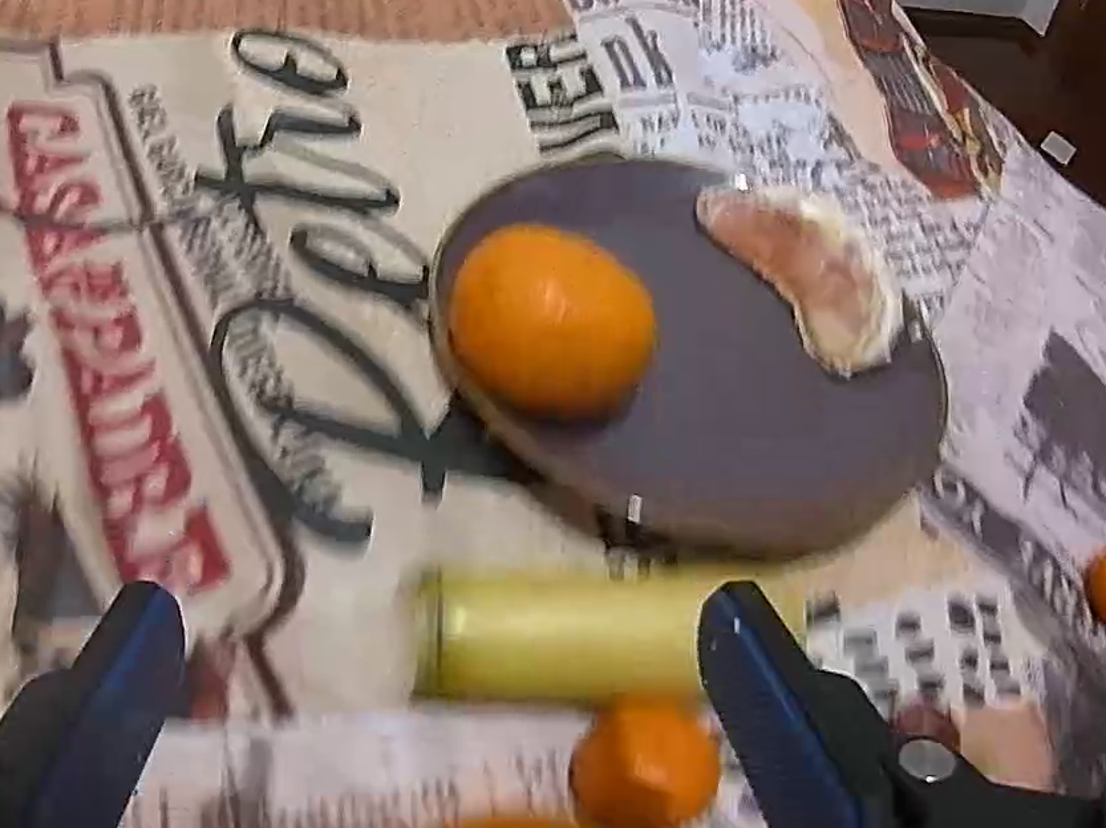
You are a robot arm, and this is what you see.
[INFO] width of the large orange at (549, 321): 0.063 m.
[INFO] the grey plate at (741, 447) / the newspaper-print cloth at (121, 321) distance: 0.227 m.
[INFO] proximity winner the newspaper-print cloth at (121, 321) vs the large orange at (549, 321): The large orange.
